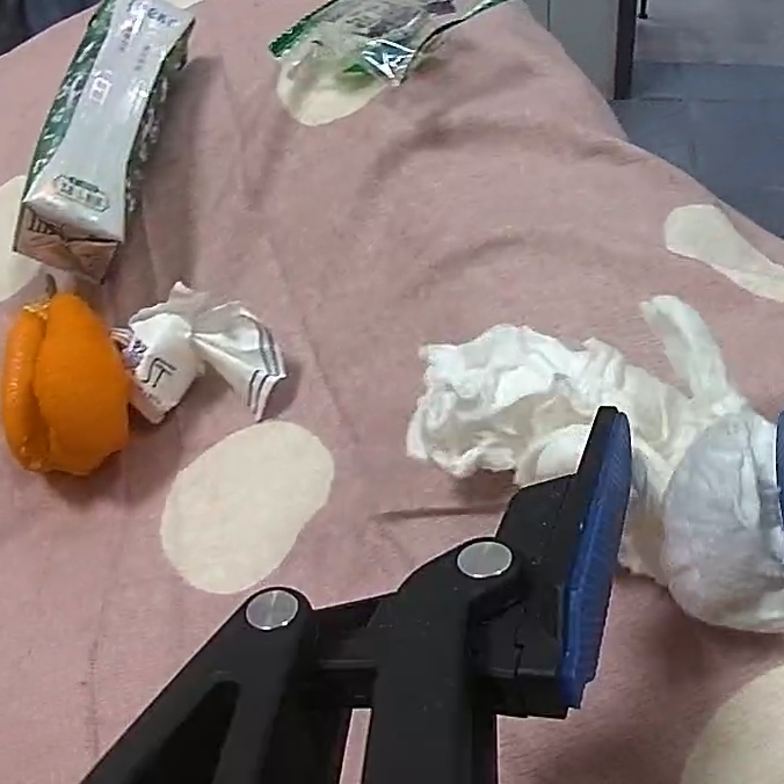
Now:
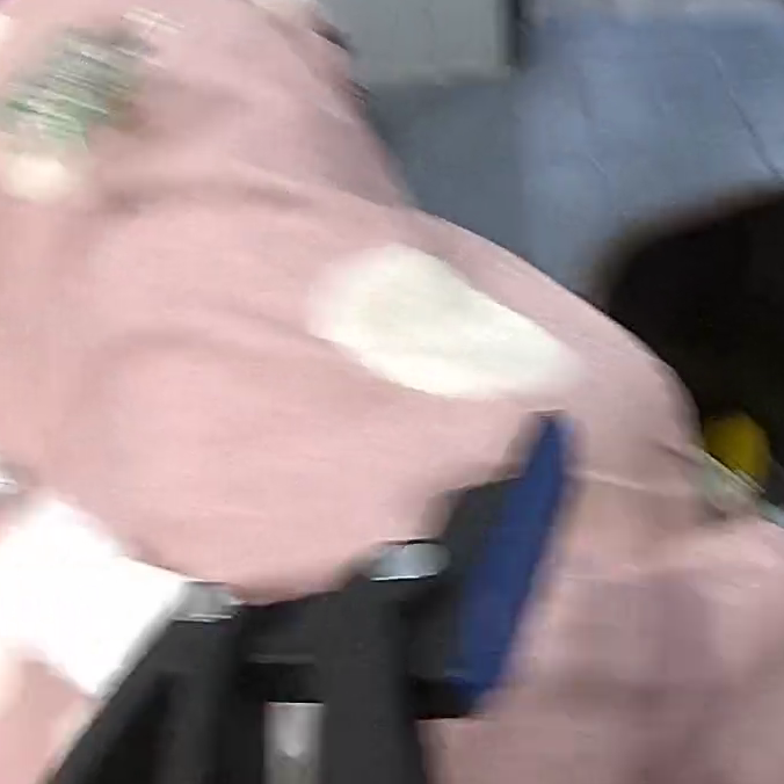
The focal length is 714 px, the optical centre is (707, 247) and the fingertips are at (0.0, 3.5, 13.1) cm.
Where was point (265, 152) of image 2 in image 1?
[578, 113]
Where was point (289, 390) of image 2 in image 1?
[668, 296]
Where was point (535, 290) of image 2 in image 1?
out of view
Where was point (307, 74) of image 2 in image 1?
[566, 58]
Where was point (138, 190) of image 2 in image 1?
[458, 127]
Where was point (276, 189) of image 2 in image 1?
[607, 144]
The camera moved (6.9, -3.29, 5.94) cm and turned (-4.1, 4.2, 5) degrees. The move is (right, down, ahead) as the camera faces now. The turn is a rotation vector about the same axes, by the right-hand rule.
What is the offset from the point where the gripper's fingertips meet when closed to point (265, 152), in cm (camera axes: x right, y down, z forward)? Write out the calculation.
Same point in image 1: (578, 113)
Lens distortion: too large to triangulate
Depth ≈ 19.8 cm
Right of the camera ≈ -14.3 cm
Down from the camera ≈ -3.1 cm
Offset = (right, down, depth) - fingertips = (-14.3, -3.1, 19.8) - (0.0, 3.5, 13.1) = (-14.3, -6.6, 6.7) cm
Between the fingers? no
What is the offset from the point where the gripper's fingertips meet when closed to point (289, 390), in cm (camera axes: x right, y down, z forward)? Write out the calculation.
Same point in image 1: (668, 296)
Lens distortion: too large to triangulate
Depth ≈ 14.2 cm
Right of the camera ≈ -9.6 cm
Down from the camera ≈ 3.3 cm
Offset = (right, down, depth) - fingertips = (-9.6, 3.3, 14.2) - (0.0, 3.5, 13.1) = (-9.6, -0.2, 1.1) cm
Between the fingers? no
